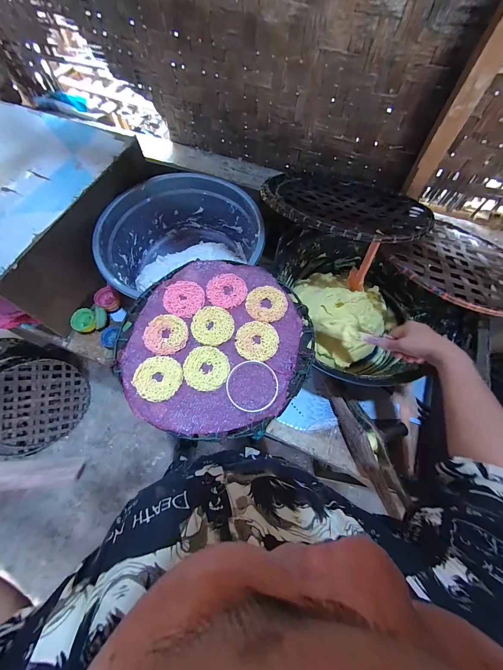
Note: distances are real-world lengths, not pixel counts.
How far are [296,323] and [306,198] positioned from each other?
33.5 cm

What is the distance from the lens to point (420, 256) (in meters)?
0.573

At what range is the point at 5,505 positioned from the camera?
1277 millimetres

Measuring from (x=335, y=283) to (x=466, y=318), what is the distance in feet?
0.980

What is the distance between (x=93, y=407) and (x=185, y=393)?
3.950 feet

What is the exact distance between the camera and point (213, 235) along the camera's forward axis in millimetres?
877

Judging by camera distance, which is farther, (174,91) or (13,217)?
(174,91)

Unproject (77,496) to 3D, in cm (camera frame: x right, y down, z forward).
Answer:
(-79.3, 73.4, 119.6)

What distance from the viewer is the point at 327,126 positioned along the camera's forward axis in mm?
704

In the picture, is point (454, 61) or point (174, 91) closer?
point (454, 61)

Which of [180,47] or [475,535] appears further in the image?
[180,47]

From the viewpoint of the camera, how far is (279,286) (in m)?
0.541

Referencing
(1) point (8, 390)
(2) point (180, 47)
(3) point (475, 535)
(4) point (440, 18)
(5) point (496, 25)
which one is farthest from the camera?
(1) point (8, 390)

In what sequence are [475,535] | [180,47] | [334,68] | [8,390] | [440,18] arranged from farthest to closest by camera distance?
[8,390] → [180,47] → [334,68] → [440,18] → [475,535]

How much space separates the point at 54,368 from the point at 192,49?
138.0 cm

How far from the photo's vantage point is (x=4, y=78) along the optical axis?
939 mm

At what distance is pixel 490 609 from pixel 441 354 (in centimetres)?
31.3

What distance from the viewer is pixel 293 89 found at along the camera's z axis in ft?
2.149

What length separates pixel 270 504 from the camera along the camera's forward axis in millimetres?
287

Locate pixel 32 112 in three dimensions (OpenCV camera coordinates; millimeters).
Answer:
(-619, -629, 744)

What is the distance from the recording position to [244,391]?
0.450 meters

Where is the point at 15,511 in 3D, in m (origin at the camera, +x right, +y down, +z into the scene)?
(-1.160, 0.867, 1.294)

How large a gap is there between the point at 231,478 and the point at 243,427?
96mm
